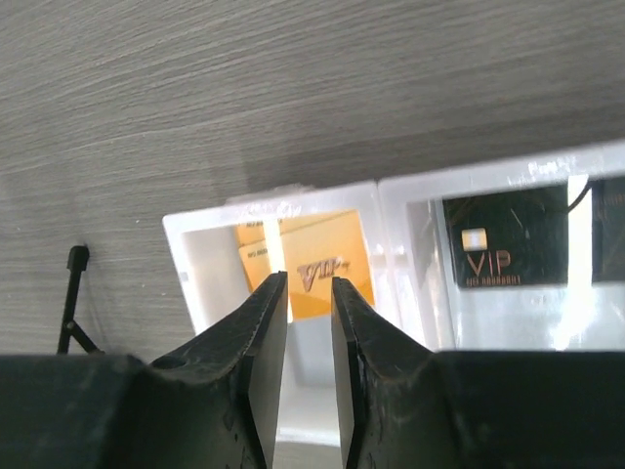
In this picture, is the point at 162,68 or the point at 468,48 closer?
the point at 468,48

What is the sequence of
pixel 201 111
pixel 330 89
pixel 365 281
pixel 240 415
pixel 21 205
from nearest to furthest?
1. pixel 240 415
2. pixel 365 281
3. pixel 330 89
4. pixel 201 111
5. pixel 21 205

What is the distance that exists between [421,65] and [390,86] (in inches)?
0.78

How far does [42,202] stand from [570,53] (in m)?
0.417

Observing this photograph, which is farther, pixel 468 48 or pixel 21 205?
pixel 21 205

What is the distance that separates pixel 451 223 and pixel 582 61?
10.2 centimetres

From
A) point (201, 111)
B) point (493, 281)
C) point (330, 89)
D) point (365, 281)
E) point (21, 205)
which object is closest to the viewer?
point (493, 281)

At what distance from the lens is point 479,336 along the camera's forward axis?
0.847 feet

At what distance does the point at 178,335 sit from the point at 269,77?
0.227m

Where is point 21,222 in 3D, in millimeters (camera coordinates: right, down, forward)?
(-278, -12, 401)

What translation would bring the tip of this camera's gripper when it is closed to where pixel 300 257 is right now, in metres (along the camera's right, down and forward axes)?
(-0.005, -0.004, 0.095)

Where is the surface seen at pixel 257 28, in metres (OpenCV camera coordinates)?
(-0.034, -0.128, 0.262)

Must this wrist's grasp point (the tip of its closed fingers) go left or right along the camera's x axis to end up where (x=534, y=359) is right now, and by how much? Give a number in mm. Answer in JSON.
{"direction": "right", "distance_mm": 20}

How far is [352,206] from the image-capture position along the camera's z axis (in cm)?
18.9

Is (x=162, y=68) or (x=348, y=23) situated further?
(x=162, y=68)

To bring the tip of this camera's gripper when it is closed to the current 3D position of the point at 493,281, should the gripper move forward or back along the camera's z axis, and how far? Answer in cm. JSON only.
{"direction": "forward", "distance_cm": 5.8}

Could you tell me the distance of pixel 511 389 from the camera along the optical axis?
3.2cm

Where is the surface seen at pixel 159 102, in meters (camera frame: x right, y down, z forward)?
(-0.110, -0.096, 0.304)

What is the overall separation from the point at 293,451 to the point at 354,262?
206mm

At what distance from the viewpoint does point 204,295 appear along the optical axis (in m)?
0.239

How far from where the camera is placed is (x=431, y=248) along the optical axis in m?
0.206

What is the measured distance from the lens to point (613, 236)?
18.3 centimetres

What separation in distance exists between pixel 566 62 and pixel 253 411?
22.0cm

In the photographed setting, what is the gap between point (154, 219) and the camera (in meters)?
0.336

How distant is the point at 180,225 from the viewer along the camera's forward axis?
0.745ft

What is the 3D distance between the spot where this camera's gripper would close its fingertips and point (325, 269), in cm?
9.0

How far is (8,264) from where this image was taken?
1.408 feet
